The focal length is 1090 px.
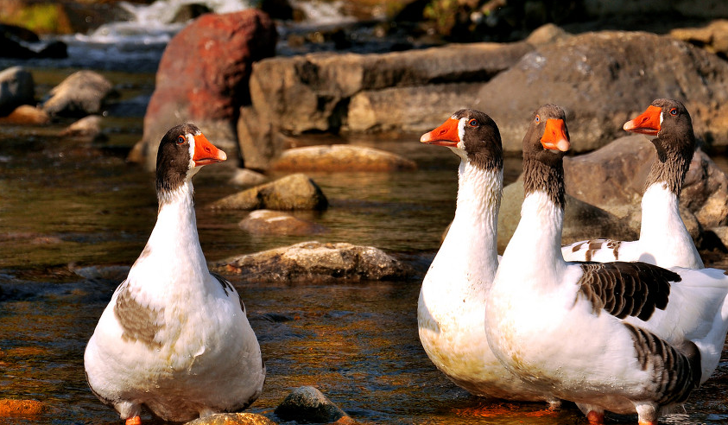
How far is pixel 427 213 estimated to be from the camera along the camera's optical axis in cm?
1305

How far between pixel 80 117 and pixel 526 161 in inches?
662

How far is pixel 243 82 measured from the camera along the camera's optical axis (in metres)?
18.0

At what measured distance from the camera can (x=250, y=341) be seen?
5772mm

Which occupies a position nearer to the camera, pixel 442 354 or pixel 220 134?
pixel 442 354

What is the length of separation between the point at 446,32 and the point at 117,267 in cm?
2557

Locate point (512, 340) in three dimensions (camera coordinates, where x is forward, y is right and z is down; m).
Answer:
(5.75, 0.79, 0.68)

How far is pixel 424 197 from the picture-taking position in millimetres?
14153

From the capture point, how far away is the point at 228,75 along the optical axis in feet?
57.7

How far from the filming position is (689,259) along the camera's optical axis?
7128 mm

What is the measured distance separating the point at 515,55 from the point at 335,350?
43.3ft

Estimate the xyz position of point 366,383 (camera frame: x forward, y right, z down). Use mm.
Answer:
(6753, 16, 1060)

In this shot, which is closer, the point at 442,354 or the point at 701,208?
the point at 442,354

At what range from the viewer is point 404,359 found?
735 centimetres

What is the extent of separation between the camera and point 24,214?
42.7ft

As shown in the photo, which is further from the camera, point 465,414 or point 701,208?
point 701,208

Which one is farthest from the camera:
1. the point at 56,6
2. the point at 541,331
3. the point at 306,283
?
the point at 56,6

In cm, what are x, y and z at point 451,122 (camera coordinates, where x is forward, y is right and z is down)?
(649, 52, -54)

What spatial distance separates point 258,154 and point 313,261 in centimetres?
705

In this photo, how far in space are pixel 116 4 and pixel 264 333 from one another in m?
31.5

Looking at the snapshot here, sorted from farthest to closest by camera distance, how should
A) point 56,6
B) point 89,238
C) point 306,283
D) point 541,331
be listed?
1. point 56,6
2. point 89,238
3. point 306,283
4. point 541,331

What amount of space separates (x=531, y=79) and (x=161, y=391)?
41.1 ft

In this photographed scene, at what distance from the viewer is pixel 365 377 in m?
6.89
